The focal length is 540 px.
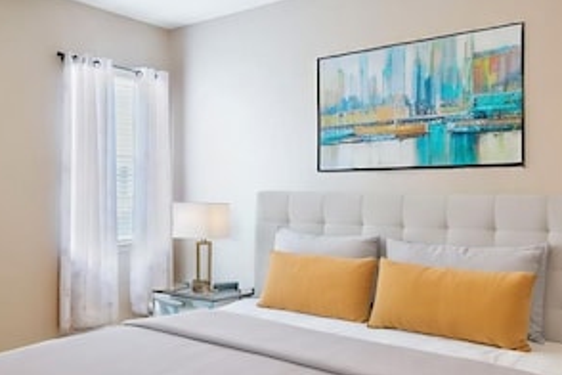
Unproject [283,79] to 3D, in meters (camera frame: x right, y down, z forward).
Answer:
(0.00, -0.82, 4.12)

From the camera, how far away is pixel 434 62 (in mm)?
3423

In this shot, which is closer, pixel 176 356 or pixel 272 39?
pixel 176 356

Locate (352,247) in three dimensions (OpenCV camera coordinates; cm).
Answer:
(42, 37, 334)

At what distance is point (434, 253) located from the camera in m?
3.04

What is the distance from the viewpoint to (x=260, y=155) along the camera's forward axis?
4247mm

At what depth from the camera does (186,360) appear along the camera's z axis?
2.24 m

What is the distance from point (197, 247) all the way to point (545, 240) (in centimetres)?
241

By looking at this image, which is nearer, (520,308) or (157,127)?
(520,308)

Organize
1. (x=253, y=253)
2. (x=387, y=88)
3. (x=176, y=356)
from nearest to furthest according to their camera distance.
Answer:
(x=176, y=356)
(x=387, y=88)
(x=253, y=253)

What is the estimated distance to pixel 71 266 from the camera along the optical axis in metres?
3.94

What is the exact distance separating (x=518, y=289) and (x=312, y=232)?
1454mm

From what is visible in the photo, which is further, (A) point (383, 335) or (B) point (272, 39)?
(B) point (272, 39)

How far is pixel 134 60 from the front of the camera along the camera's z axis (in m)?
4.51

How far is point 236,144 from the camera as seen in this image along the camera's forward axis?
14.4ft

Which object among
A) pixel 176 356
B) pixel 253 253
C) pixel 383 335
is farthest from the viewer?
pixel 253 253

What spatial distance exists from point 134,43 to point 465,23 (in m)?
2.64

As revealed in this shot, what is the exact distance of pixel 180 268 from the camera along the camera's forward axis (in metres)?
4.77

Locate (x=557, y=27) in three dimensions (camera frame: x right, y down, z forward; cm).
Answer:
(149, -87, 308)

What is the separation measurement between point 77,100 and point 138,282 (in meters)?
1.55

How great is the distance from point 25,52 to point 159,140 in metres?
1.27

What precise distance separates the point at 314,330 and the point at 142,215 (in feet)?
7.18

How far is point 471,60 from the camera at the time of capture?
3309mm
